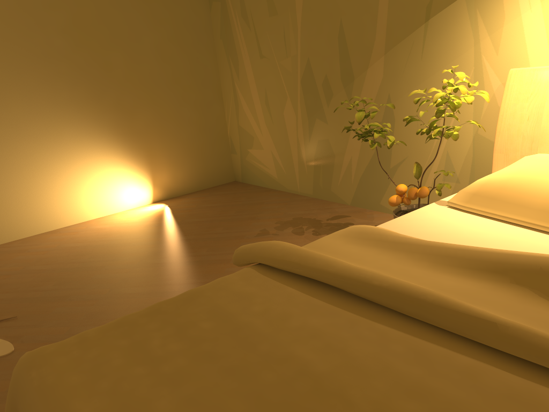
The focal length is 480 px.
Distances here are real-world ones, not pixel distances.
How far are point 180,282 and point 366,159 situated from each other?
1526mm

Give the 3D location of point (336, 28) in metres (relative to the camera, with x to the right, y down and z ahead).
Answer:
(0.41, -1.18, 3.17)

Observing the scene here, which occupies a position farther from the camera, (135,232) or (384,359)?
(135,232)

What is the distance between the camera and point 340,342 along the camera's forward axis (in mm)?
1064

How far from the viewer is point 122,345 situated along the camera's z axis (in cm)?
117

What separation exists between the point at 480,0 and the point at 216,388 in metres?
2.27

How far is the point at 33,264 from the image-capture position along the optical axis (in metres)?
3.10

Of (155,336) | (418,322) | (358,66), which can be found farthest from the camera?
(358,66)

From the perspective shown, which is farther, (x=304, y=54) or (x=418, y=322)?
(x=304, y=54)

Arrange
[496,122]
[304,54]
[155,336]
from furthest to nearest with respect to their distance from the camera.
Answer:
1. [304,54]
2. [496,122]
3. [155,336]

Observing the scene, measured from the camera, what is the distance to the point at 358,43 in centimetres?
305

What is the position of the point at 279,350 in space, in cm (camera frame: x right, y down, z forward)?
(1, 32, 106)

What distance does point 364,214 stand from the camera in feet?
10.7

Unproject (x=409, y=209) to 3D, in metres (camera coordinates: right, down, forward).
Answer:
(0.72, 0.02, 2.53)

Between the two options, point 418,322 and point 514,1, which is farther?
point 514,1

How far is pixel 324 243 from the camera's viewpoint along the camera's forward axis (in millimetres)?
1671

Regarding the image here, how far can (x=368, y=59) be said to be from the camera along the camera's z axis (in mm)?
3015

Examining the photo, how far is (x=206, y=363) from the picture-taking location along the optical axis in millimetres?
1051

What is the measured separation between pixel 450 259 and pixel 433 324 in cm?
34

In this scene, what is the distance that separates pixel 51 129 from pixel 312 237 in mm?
2265

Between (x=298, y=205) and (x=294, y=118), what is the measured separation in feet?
2.28

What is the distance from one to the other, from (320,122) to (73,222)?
2.17m

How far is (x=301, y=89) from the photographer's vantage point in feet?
11.8
